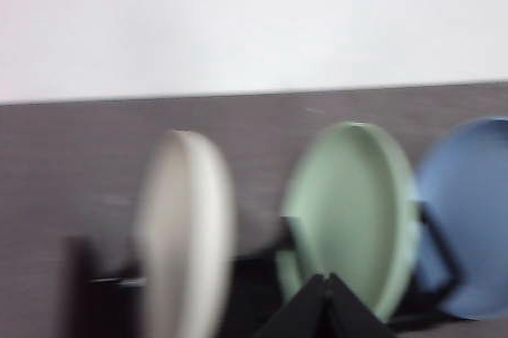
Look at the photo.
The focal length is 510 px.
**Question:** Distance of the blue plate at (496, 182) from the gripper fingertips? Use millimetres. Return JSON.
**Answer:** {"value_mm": 446}

